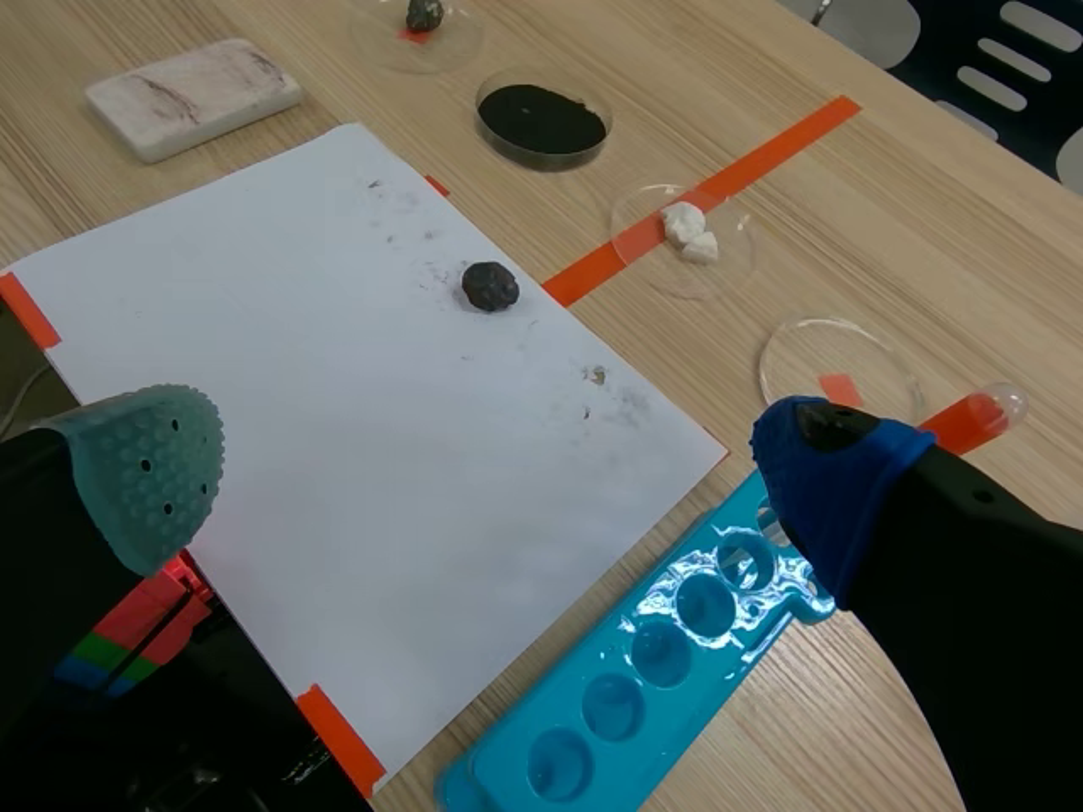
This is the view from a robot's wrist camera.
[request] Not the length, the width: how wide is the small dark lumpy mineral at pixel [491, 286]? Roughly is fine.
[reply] around 0.03 m
